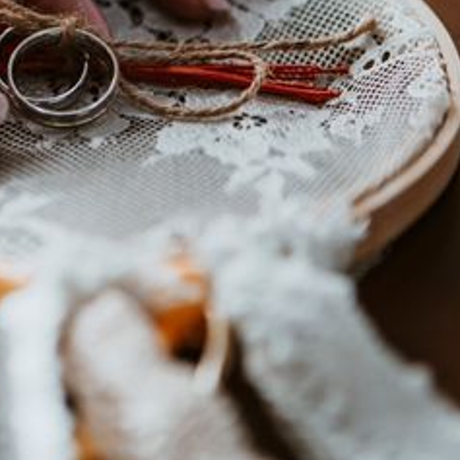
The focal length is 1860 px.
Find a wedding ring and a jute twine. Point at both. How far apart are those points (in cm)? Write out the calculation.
Wedding ring: at (78, 111), depth: about 33.6 cm
Jute twine: at (125, 49), depth: about 35.1 cm
Offset across the image: about 1.4 cm
Depth offset = 35.1 - 33.6 = 1.5 cm
Distance = sqrt(offset across the image^2 + depth offset^2) = sqrt(1.4^2 + 1.5^2) = 2.1 cm
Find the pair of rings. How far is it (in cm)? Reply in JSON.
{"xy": [49, 53], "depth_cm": 35.2}
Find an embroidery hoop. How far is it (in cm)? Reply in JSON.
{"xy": [365, 204], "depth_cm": 31.6}
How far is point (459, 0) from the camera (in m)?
0.39
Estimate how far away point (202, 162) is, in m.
0.33
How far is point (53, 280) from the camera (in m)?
0.30
